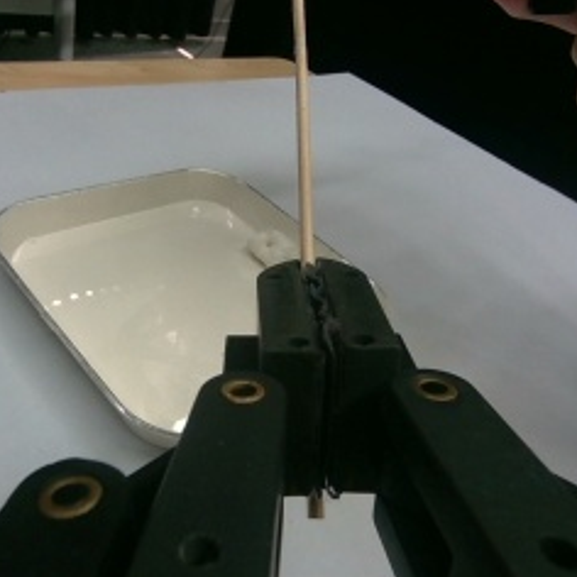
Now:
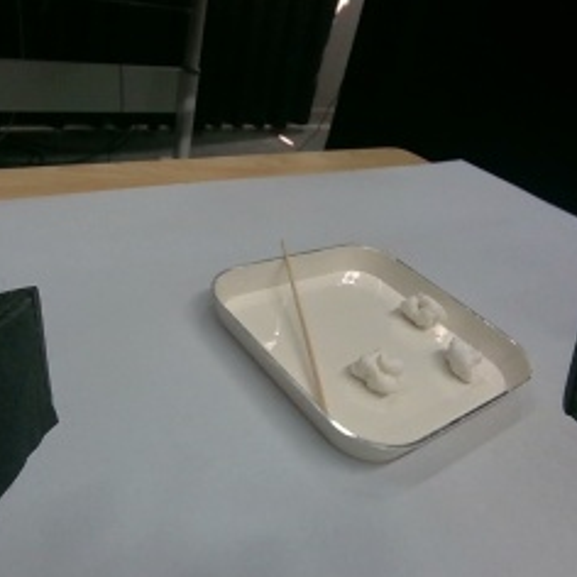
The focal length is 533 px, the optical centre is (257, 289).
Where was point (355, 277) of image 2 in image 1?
[200, 208]
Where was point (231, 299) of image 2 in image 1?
[25, 242]
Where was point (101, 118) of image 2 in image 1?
out of view
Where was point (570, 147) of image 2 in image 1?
[465, 64]
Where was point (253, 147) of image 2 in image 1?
[148, 60]
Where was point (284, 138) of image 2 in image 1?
[182, 50]
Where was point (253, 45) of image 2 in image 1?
out of view
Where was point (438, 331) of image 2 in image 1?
hidden
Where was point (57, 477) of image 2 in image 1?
out of view
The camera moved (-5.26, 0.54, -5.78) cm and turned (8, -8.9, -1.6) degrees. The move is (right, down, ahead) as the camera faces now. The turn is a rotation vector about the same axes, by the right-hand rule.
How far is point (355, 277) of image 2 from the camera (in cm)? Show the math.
Match in image 1: (200, 208)
Lens distortion: small
Corrected for the turn = (200, 208) rotated by (-8, 8.9, 1.6) degrees = (285, 283)
Shift in x = 285 - 355 = -70 px
Pixels from centre = 285 - 257 = 28 px
Depth = (focal length · move right - pixels from centre · move ahead) / shift = (533 · (-5.26) - 28 · (-5.78)) / (-70) = (-2803.58 - (-161.84)) / (-70) = -2641.74 / (-70) = 37.7 cm
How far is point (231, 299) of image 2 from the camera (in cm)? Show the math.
Match in image 1: (25, 242)
Lens distortion: small
Corrected for the turn = (25, 242) rotated by (-8, 8.9, 1.6) degrees = (119, 312)
Shift in x = 119 - 231 = -112 px
Pixels from centre = 119 - 257 = -138 px
Depth = (focal length · move right - pixels from centre · move ahead) / shift = (533 · (-5.26) - (-138) · (-5.78)) / (-112) = (-2803.58 - 797.64) / (-112) = -3601.22 / (-112) = 32.2 cm
